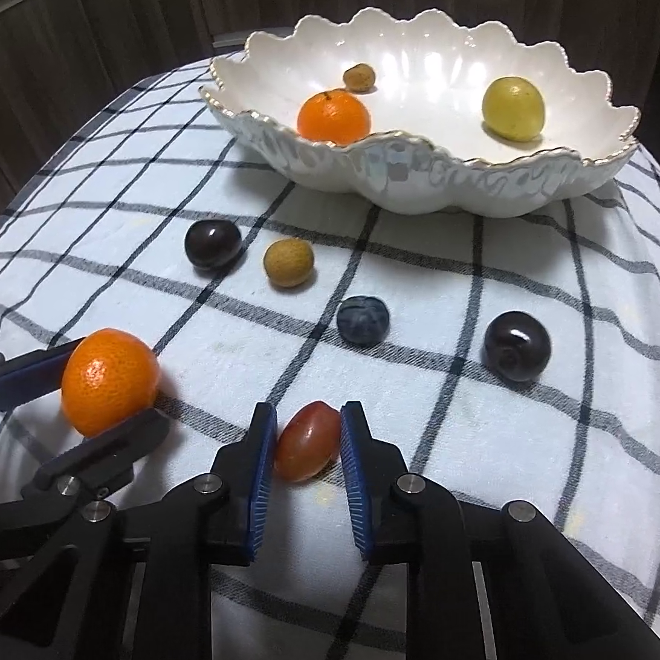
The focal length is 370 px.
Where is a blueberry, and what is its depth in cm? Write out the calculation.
Location: (363, 321)
Edge pixels: (336, 321), (390, 321)
Size in pixels = 390 - 336 = 54 px
Physical size ≈ 2.2 cm
Depth = focal length · physical size / size in pixels = 370 · 2.2 / 54 = 15.1 cm
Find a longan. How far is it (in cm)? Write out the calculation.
Location: (289, 262)
Edge pixels: (288, 237), (288, 290)
Size in pixels = 290 - 237 = 53 px
Physical size ≈ 2.4 cm
Depth = focal length · physical size / size in pixels = 370 · 2.4 / 53 = 16.8 cm
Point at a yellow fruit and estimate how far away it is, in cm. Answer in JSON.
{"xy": [512, 109], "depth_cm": 19.2}
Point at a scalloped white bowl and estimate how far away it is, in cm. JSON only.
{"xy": [423, 187], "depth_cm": 13.6}
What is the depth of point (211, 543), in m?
0.064
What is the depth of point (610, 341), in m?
0.130
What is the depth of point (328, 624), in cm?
9.1
